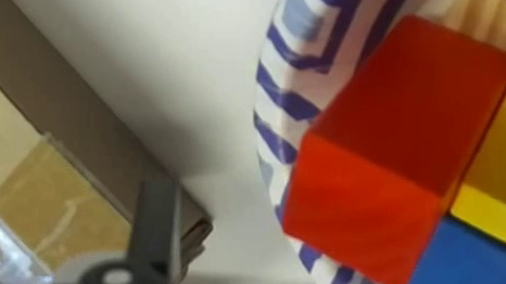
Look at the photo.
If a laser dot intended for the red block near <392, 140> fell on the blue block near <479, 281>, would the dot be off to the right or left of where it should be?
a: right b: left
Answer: a
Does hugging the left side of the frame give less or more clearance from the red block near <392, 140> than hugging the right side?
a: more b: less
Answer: a
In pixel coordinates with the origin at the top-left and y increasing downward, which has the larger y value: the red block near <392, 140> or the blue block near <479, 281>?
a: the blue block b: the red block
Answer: a
